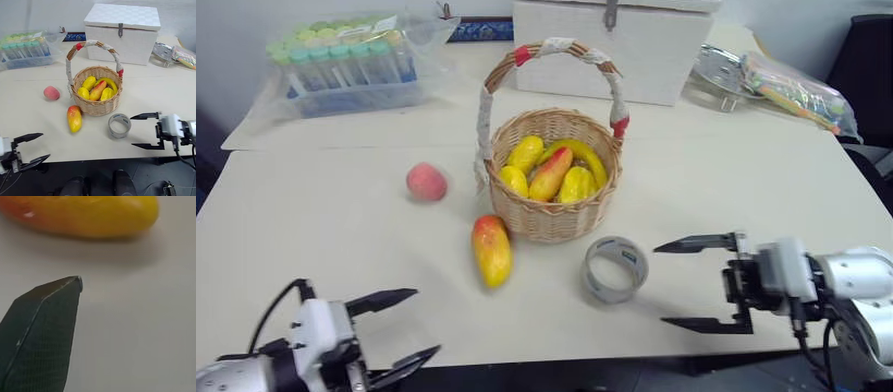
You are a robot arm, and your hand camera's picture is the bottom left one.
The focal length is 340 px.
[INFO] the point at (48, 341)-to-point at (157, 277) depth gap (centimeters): 11.4
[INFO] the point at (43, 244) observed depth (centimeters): 22.0
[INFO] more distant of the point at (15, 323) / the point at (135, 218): point at (135, 218)
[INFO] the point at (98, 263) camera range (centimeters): 20.5
